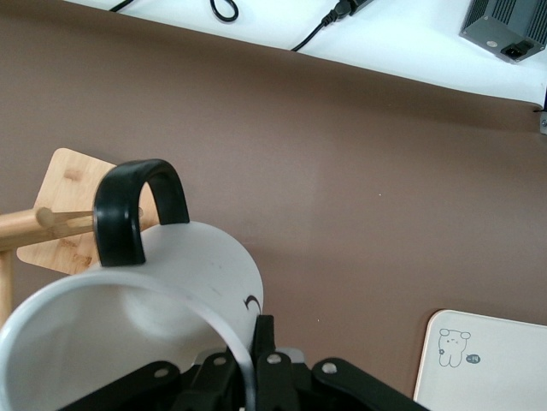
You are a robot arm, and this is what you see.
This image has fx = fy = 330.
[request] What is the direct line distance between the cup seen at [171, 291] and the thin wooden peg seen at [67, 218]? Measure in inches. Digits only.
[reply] 9.8
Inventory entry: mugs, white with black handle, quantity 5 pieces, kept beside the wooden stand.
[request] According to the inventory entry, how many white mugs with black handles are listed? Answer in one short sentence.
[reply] The entry lists 5 pieces.
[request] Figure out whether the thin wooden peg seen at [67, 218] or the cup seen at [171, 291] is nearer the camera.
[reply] cup
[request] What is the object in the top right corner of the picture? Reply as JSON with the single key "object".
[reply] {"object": "grey metal box with vents and a power socket"}
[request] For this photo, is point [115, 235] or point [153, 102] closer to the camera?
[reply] point [115, 235]
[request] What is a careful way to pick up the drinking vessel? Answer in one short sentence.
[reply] Grip it firmly by its handle and keep it level so it doesn't slip or knock the wooden stand.
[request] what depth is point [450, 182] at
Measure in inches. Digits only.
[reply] 21.7
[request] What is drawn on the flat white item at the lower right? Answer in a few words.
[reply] A simple cartoon animal outline
